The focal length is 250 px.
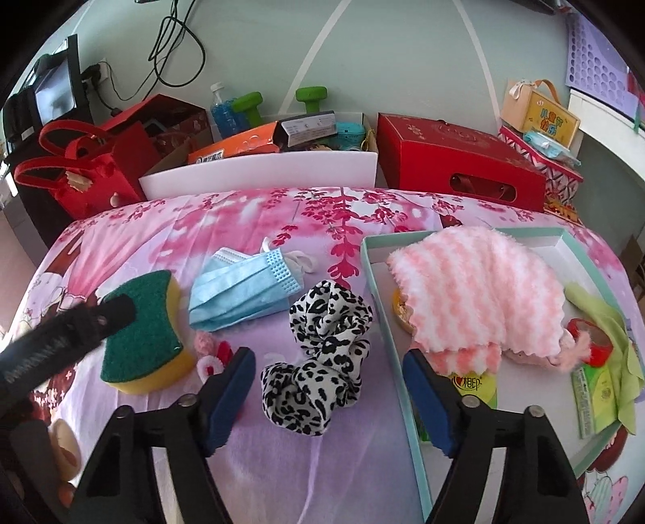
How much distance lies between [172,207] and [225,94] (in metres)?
0.37

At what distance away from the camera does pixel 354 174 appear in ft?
1.02

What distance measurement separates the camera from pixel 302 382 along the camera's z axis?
0.11 meters

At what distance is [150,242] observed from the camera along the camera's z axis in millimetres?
244

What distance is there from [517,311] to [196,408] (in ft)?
0.61

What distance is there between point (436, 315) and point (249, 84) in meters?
0.64

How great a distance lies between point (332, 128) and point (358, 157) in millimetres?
156

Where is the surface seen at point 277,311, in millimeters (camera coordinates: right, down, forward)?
(-36, 20, 179)

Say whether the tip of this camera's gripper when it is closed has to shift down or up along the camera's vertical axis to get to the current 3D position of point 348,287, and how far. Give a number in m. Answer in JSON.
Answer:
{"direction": "up", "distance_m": 0.034}

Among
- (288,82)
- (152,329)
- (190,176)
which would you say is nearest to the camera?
(152,329)

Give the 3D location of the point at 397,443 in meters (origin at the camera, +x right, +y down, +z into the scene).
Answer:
(0.041, 0.093, 0.119)

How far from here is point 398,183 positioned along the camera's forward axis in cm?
35.6

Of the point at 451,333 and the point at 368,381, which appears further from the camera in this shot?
the point at 368,381

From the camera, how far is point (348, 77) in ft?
1.39

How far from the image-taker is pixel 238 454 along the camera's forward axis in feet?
0.38

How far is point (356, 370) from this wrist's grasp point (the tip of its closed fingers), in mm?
24

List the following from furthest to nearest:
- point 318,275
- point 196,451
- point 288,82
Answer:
point 288,82 → point 318,275 → point 196,451

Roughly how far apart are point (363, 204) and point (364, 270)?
0.342 feet

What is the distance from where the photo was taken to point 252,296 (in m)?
0.16

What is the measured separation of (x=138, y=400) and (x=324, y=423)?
0.14 meters

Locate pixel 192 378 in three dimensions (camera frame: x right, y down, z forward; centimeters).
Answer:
(-9.4, 6.6, 14.7)

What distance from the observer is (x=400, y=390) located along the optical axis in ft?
0.43

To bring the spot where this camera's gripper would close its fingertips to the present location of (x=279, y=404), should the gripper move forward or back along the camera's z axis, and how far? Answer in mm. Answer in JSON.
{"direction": "back", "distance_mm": 22}

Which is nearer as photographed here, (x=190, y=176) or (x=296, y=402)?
(x=296, y=402)

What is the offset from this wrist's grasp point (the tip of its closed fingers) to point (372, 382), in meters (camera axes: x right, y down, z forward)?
(0.028, 0.025, 0.018)

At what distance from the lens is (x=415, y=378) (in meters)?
0.09

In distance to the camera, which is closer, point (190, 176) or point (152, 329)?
point (152, 329)
